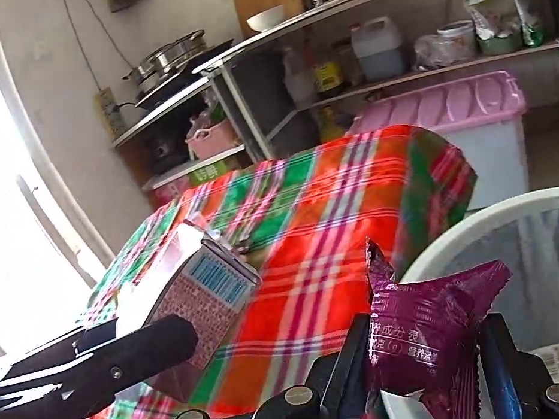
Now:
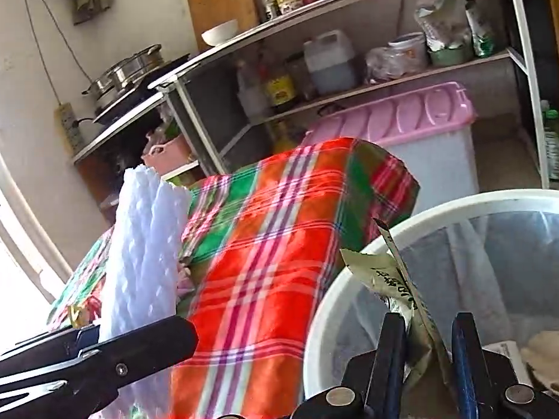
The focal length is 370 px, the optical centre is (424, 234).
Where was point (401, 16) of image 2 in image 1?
[449, 4]
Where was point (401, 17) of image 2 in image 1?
[449, 5]
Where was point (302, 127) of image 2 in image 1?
[349, 113]
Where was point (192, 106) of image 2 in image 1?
[238, 91]
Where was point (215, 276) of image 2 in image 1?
[275, 263]
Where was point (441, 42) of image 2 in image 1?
[490, 31]
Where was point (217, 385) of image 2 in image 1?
[281, 376]
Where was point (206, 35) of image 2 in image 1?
[251, 21]
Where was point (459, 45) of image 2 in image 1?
[509, 34]
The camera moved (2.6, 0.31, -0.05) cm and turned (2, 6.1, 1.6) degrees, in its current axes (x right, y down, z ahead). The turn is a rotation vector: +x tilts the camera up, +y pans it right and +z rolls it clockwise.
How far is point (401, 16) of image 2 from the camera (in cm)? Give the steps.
Match in image 1: (449, 4)
Lens distortion: too large to triangulate
Depth by eye ≈ 116.6 cm
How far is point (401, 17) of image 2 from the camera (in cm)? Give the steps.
Match in image 1: (449, 5)
Lens distortion: too large to triangulate
Depth by eye ≈ 116.8 cm
